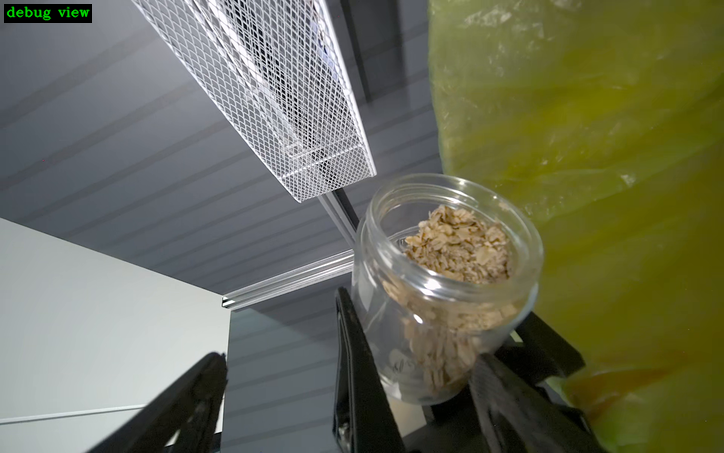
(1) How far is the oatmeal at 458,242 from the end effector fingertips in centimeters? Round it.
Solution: 7 cm
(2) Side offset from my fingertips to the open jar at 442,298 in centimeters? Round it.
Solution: 3 cm right
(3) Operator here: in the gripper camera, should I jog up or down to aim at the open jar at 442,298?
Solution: up
